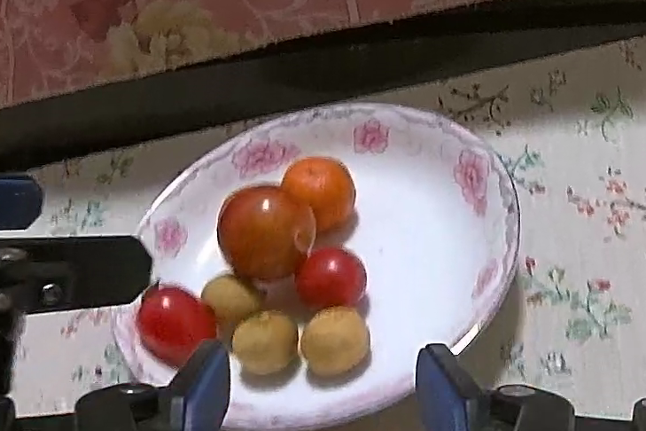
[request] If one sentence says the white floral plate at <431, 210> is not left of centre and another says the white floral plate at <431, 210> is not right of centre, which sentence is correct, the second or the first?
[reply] the first
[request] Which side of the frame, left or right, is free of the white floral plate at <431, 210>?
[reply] left
